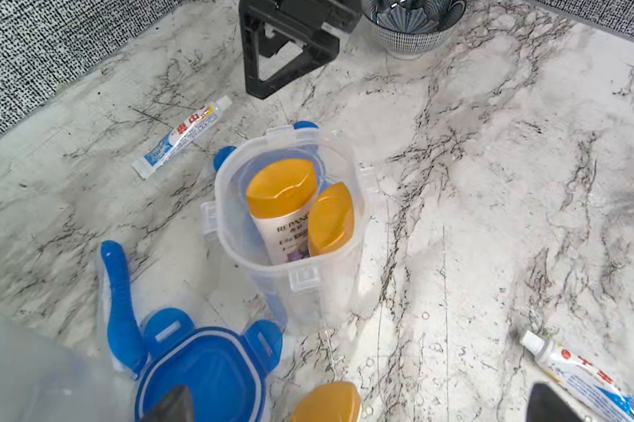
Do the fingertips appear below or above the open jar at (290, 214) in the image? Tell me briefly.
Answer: The fingertips appear below the open jar at (290, 214) in the image.
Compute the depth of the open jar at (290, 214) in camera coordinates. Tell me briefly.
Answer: 22.9 cm from the camera.
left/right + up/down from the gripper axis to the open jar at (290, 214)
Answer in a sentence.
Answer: The gripper should go 3.3 cm to the left and 3.4 cm down.
